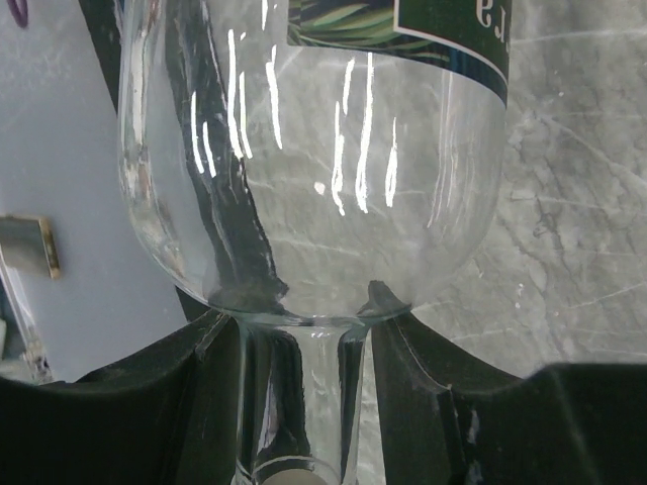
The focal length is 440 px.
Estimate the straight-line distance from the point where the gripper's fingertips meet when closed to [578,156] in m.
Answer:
0.146

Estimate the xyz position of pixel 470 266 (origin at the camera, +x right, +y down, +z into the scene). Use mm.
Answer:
(83, 13, 245)

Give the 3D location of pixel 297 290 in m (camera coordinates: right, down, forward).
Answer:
(-0.005, 0.010, 0.089)

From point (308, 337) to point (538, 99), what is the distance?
0.175 meters

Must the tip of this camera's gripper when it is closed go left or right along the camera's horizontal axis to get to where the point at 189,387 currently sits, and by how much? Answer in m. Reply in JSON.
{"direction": "left", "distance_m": 0.021}

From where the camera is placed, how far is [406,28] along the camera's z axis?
7.3cm

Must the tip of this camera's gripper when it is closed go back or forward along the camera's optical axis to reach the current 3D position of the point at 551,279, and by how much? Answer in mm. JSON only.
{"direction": "forward", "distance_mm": 72}

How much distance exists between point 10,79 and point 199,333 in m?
0.581

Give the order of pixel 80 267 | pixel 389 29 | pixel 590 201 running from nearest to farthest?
pixel 389 29 → pixel 590 201 → pixel 80 267

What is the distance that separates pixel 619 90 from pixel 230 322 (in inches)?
7.55

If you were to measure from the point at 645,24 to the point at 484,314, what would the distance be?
15.4 cm

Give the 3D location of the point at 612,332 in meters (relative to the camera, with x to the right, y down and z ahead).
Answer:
(0.141, 0.044, 0.210)

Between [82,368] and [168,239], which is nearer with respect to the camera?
[168,239]

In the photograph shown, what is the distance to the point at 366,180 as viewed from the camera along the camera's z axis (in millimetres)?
80

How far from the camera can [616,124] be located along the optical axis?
0.628 feet

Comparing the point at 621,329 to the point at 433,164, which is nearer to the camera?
the point at 433,164

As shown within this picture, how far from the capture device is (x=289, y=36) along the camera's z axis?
0.072 m

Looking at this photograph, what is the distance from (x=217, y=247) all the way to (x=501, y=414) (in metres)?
0.061

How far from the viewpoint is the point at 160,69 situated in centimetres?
8.3

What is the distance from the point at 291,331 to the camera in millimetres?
100

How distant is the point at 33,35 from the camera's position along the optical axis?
1.525 ft

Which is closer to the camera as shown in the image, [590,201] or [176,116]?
[176,116]

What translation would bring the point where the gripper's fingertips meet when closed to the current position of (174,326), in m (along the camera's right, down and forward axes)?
(-0.141, 0.064, 0.278)

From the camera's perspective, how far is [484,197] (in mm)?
96

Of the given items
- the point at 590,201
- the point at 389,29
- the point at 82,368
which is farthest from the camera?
the point at 82,368

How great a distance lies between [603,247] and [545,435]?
0.668 ft

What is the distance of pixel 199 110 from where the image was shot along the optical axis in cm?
8.0
